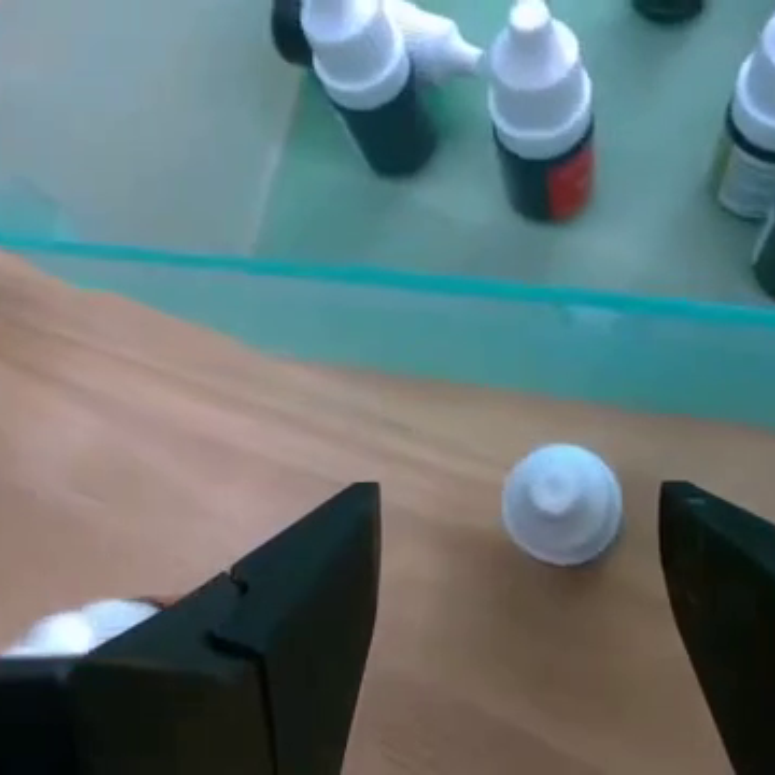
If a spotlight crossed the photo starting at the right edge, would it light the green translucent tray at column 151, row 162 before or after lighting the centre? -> after
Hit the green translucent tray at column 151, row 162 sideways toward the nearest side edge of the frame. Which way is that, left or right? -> left
